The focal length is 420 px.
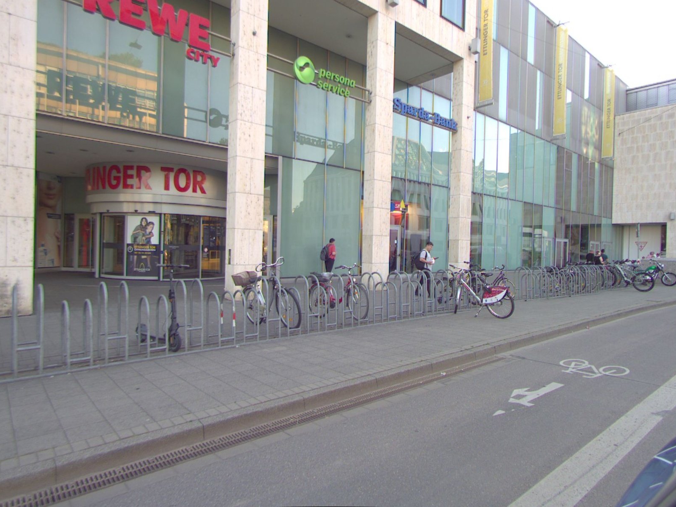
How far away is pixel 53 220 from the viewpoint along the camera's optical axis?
18.4 metres

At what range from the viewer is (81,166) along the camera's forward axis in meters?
16.3

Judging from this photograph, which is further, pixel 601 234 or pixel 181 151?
pixel 601 234

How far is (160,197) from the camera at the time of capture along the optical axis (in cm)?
1491

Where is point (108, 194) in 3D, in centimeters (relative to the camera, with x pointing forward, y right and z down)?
(1493, -825, -206)

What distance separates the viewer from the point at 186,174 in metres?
15.3

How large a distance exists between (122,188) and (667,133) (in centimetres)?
4276

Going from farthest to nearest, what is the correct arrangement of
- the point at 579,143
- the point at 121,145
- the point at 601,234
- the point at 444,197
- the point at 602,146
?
the point at 601,234 → the point at 602,146 → the point at 579,143 → the point at 444,197 → the point at 121,145

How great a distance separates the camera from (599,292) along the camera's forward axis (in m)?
14.9

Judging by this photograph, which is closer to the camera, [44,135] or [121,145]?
[44,135]

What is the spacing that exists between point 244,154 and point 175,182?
5.39 metres

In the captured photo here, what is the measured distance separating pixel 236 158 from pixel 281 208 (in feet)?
16.0

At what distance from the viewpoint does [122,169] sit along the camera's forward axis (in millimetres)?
14728

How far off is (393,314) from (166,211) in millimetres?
10320

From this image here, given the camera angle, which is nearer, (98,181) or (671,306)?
(671,306)

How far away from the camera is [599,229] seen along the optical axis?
36734 mm

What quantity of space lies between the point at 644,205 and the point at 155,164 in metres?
40.9

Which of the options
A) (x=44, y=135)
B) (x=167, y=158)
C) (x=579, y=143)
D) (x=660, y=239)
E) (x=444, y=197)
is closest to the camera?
(x=44, y=135)

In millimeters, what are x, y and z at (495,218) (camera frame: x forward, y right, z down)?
(25514, 9493, -2059)

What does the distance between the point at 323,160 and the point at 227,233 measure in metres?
7.01

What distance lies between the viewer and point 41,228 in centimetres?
1783

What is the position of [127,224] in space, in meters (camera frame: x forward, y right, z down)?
(15.24, -7.72, -1.02)

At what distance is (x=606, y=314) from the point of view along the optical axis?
9.39 m
